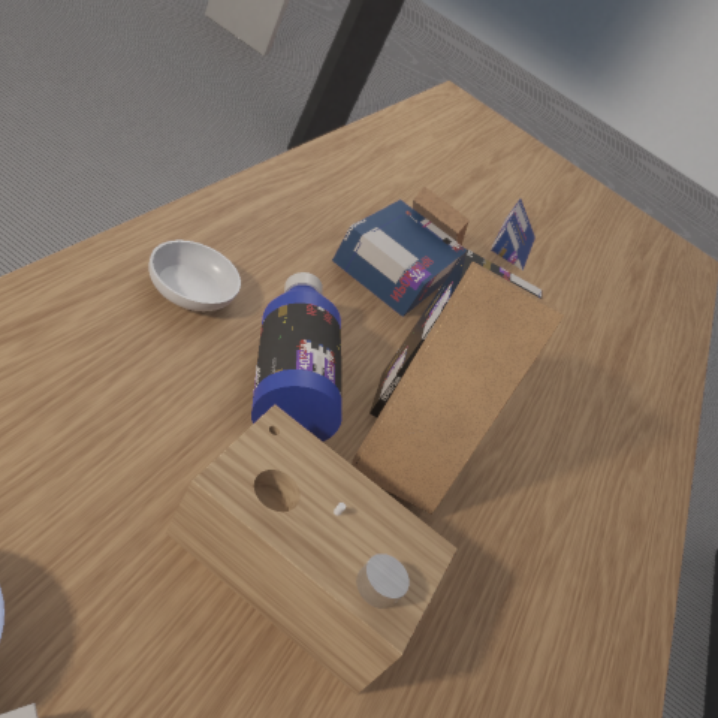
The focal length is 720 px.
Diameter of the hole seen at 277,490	0.03 metres
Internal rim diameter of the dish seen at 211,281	0.07 metres
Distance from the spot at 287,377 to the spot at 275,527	0.11 metres
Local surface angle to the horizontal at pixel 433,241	0°
